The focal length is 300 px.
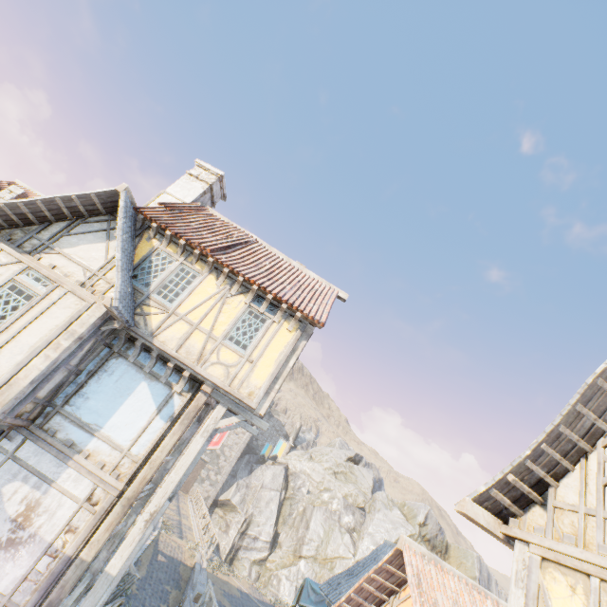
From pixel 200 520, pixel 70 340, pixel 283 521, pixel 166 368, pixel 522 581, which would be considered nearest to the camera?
pixel 522 581

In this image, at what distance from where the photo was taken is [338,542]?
32.2m

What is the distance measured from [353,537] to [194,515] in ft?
55.3

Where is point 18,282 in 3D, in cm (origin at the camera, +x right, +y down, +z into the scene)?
(-711, -53, 757)

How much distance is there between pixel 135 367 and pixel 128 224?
405 cm

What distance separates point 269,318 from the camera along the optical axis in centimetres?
915

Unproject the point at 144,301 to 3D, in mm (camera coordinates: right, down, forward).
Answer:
(-4441, -66, 8484)

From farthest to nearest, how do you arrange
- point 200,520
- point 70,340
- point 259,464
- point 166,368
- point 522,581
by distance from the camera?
point 259,464, point 200,520, point 166,368, point 70,340, point 522,581

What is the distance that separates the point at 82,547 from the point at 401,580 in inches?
302

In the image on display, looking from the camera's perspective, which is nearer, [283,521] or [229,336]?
[229,336]

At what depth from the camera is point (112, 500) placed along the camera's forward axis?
6.91 metres

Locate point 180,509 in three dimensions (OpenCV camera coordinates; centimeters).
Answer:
(-1121, 1883, 2770)

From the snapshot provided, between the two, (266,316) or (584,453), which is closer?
(584,453)

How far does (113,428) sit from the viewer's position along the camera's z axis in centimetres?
754

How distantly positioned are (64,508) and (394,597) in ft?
27.5

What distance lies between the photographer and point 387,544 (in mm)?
14758

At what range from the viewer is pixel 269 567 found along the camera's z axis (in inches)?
1280

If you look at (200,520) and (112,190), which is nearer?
(112,190)

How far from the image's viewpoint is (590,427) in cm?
480

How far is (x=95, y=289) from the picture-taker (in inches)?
314

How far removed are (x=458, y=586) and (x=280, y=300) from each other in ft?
28.3

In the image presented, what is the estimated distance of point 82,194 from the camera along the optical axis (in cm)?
841

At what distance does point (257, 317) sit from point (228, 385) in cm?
214
